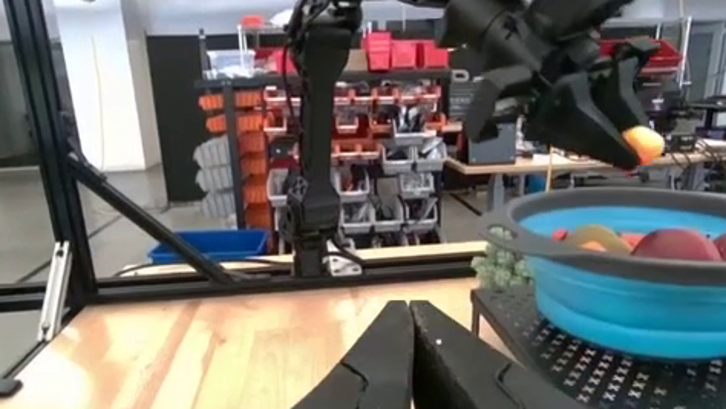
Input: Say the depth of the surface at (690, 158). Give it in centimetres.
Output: That's 258.5 centimetres.
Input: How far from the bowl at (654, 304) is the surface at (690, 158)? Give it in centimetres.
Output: It comes to 277.5 centimetres.
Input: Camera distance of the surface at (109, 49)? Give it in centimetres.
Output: The camera is 491.9 centimetres from the surface at (109, 49).
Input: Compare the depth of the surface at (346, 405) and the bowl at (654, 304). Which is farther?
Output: The farther one is the bowl at (654, 304).
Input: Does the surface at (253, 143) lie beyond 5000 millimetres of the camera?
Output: No.
